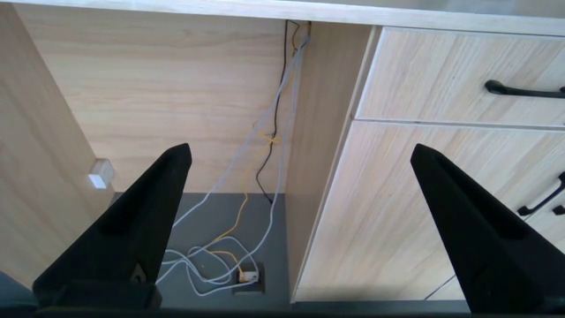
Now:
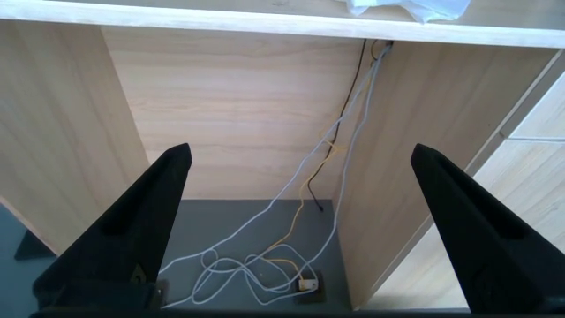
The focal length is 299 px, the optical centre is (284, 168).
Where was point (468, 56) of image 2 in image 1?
[340, 40]
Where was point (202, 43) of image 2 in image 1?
[125, 33]
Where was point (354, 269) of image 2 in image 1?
[291, 262]
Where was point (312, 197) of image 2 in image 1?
[261, 190]
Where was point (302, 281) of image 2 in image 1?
[242, 273]
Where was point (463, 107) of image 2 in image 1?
[337, 91]
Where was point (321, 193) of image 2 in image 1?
[270, 186]
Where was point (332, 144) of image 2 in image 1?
[271, 136]
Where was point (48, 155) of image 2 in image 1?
out of view
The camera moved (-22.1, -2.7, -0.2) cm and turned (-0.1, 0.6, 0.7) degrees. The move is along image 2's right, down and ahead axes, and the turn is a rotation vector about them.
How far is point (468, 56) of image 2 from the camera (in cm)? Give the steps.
Same point in image 1: (340, 40)
Lens distortion: small
Without the rotation = (340, 40) rotated by (0.1, -0.6, -0.7) degrees = (335, 39)
Shift in x = 335 - 468 = -133 px
Pixels from centre = 335 - 284 = 51 px
Depth = (focal length * move right - pixels from centre * move ahead) / shift = (299 * (-22.1) - 51 * (-0.2)) / (-133) = (-6607.9 - (-10.2)) / (-133) = -6597.7 / (-133) = 49.6 cm
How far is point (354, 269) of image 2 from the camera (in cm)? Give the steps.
Same point in image 1: (291, 262)
Lens distortion: small
Without the rotation = (291, 262) rotated by (0.1, -0.6, -0.7) degrees = (289, 261)
Shift in x = 289 - 354 = -65 px
Pixels from centre = 289 - 284 = 5 px
Depth = (focal length * move right - pixels from centre * move ahead) / shift = (299 * (-22.1) - 5 * (-0.2)) / (-65) = (-6607.9 - (-1)) / (-65) = -6606.9 / (-65) = 101.6 cm
